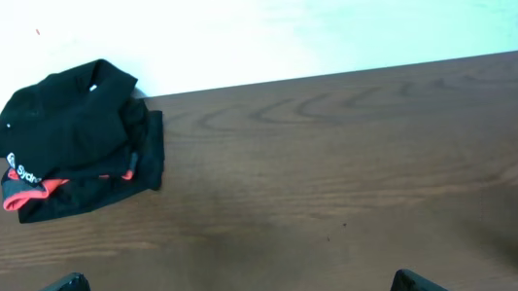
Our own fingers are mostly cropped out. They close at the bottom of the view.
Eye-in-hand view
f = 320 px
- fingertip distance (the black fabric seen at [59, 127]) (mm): 433
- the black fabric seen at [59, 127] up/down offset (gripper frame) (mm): 62 down
